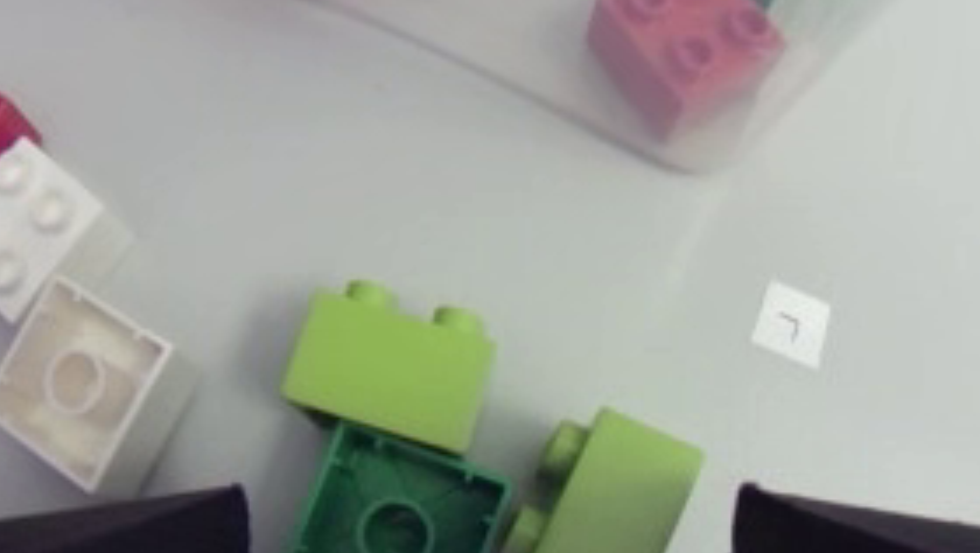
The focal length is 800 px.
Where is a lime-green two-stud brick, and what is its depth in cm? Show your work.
Position in the image: (393, 362)
Endpoints: (300, 333), (483, 391)
Size in pixels = sqrt((483 - 300)^2 + (391 - 333)^2) = 192 px
Physical size ≈ 3.1 cm
Depth = focal length * physical size / size in pixels = 800 * 3.1 / 192 = 12.9 cm
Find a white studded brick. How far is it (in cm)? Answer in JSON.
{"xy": [43, 222], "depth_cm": 14.3}
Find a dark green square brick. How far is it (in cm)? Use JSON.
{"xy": [386, 537], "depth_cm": 13.2}
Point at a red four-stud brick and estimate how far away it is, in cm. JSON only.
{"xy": [680, 36], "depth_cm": 12.7}
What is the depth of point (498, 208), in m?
0.170
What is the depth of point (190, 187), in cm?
16.9
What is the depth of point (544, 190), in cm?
17.1
